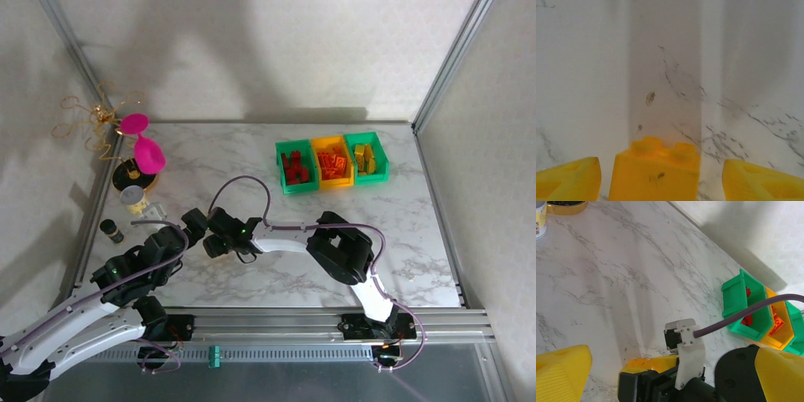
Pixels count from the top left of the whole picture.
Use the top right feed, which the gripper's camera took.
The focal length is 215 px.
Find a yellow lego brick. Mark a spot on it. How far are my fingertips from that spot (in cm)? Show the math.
Where the fingertips would meet: pixel (661, 169), depth ≈ 9.3 cm
Yellow lego brick: pixel (652, 180), depth ≈ 7.7 cm
Ahead = object depth - fingertip depth = 7.7 - 9.3 = -1.6 cm
Right of the fingertips ≈ -0.3 cm
Down from the fingertips ≈ -0.2 cm
Distance = √(ahead² + right² + down²) = √((-1.6)² + (-0.3)² + (-0.2)²) = 1.6 cm
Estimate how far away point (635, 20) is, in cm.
11.9
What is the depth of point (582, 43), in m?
0.125
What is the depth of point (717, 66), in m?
0.107
